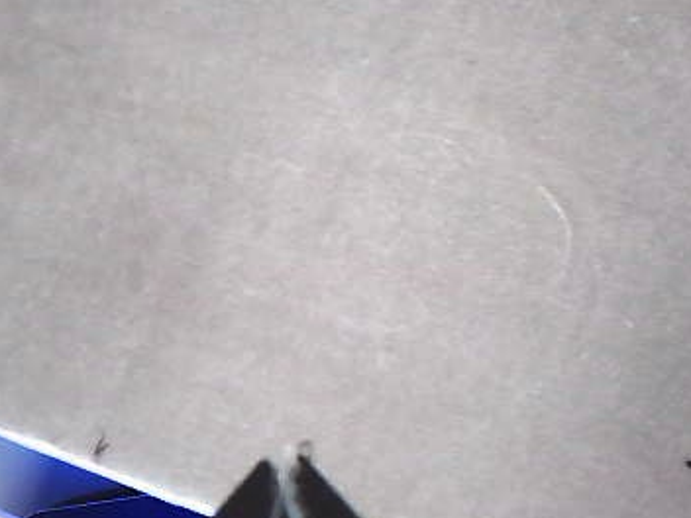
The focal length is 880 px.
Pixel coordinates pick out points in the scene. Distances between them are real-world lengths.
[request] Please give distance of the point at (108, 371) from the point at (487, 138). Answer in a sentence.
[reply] In the real scene, the point at (108, 371) and the point at (487, 138) are separated by 0.171 metres, point to point.
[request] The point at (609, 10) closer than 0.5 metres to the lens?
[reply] yes
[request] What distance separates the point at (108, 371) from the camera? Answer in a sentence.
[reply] From the viewpoint of this photo, the point at (108, 371) is 0.337 metres away.
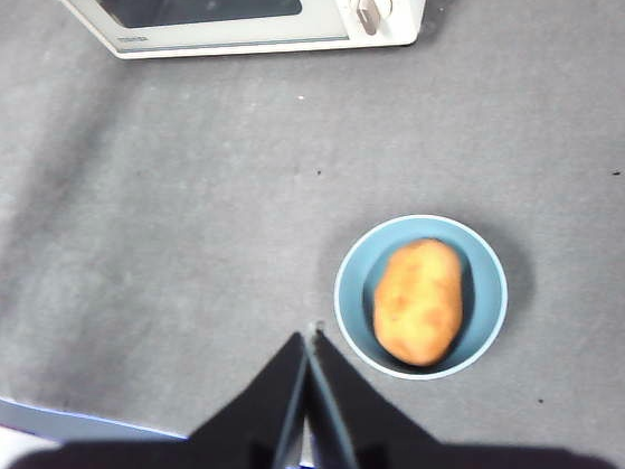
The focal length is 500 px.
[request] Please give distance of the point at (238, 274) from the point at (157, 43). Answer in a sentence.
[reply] In the real scene, the point at (238, 274) and the point at (157, 43) are separated by 0.296 metres, point to point.
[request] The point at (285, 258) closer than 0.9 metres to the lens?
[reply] yes
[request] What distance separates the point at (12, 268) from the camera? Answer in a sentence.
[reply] From the viewpoint of this photo, the point at (12, 268) is 0.578 metres away.
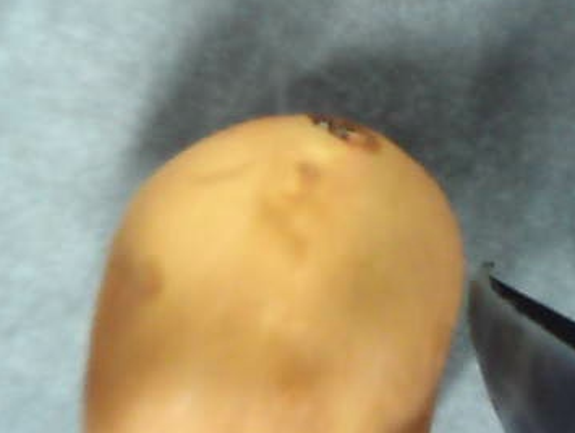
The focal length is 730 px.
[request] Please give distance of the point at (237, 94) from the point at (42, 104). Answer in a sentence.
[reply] In the real scene, the point at (237, 94) and the point at (42, 104) are separated by 0.046 metres, point to point.
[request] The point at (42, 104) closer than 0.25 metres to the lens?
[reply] yes
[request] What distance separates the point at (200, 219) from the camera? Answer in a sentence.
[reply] From the viewpoint of this photo, the point at (200, 219) is 0.110 metres away.
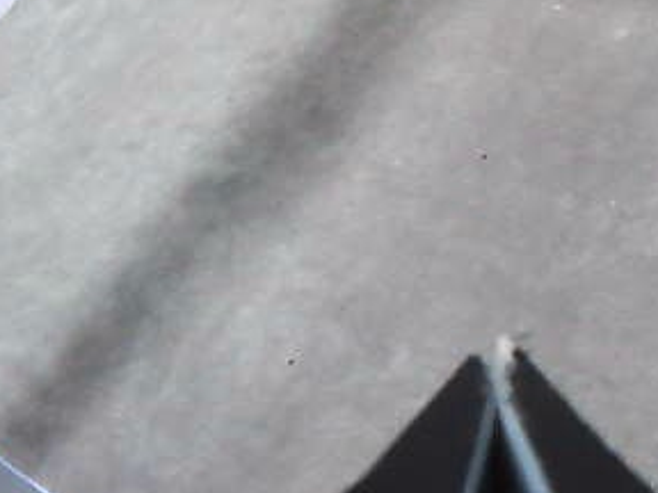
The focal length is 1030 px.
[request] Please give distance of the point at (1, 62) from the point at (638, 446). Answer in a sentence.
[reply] In the real scene, the point at (1, 62) and the point at (638, 446) are separated by 0.656 metres, point to point.
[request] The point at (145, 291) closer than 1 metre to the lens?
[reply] yes
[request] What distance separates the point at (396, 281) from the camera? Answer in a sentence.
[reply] From the viewpoint of this photo, the point at (396, 281) is 0.533 metres away.
